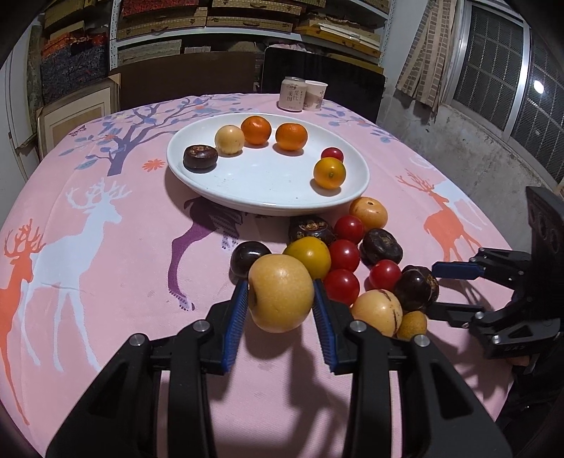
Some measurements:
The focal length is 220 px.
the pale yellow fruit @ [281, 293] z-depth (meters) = 0.100
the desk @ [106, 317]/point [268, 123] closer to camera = desk @ [106, 317]
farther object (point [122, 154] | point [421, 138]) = point [421, 138]
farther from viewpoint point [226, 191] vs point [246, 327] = point [226, 191]
